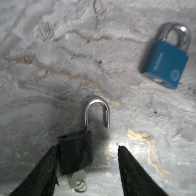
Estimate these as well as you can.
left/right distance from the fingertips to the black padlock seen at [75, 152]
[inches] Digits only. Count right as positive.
-0.4

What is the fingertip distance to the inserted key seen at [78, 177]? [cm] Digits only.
2.7

